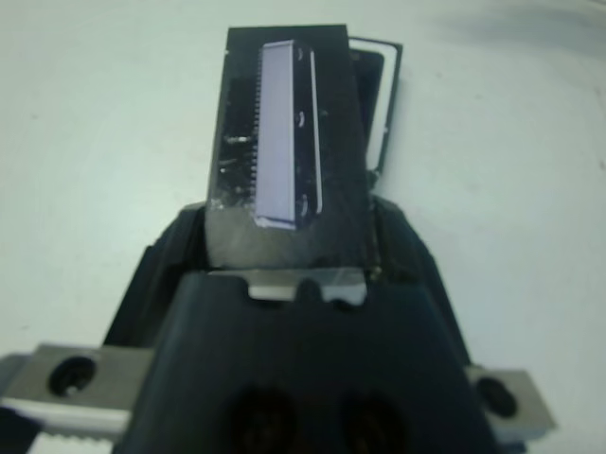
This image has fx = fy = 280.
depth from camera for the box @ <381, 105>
Around 6.4 in

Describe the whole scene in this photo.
A dark gripper reaches up from the bottom of the photo, with a black rectangular object at its tip that has a pale, elongated shape on its face. Another dark item with a white outline is partly hidden behind it. The surface beyond is pale and mostly bare.

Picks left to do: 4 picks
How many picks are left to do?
There are 4 picks left to do.

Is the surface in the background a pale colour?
Yes, the background surface is pale.

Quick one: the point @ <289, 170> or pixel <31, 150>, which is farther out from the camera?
Pixel <31, 150>

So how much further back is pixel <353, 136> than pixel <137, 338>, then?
Around 1.6 in

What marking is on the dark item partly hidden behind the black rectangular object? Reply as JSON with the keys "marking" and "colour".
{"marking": "outline along the edge", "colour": "white"}

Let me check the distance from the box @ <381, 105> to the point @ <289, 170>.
Around 4.0 in

